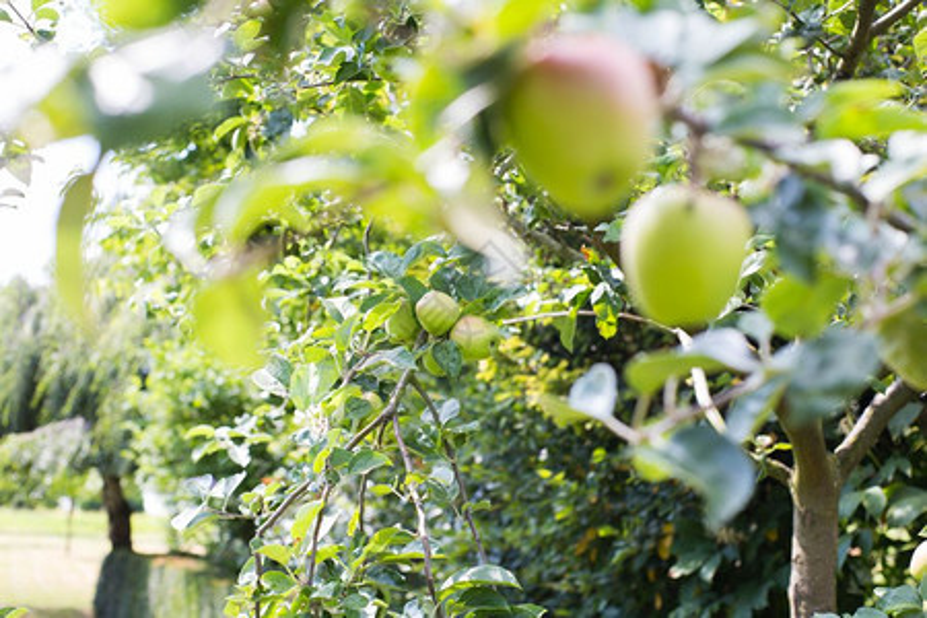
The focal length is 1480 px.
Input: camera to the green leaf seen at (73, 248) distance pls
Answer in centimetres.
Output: 59.9cm
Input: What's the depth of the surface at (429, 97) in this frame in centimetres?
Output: 55.9cm
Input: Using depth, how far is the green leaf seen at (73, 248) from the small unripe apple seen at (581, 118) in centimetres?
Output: 21.2cm
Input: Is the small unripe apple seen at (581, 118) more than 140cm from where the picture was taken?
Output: Nope
